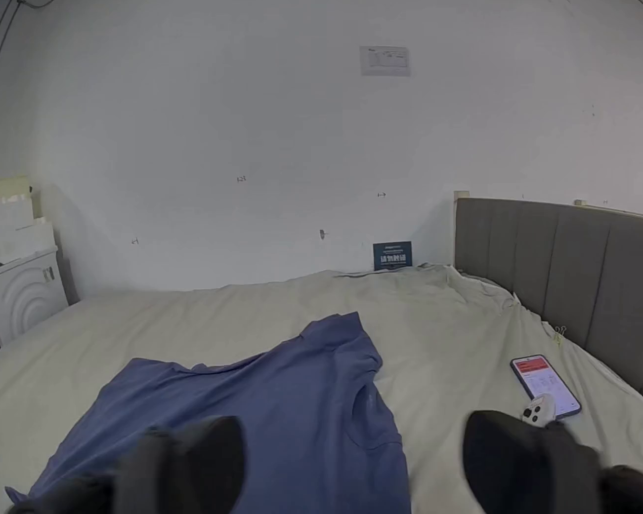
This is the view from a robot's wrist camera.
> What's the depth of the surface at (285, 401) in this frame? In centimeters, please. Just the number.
43.4
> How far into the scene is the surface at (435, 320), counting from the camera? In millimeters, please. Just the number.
638
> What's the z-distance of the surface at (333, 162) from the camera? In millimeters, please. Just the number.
1178
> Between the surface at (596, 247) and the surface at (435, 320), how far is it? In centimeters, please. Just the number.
41.1
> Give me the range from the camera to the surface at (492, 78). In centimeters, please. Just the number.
103.5
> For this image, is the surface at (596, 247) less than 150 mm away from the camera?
No.
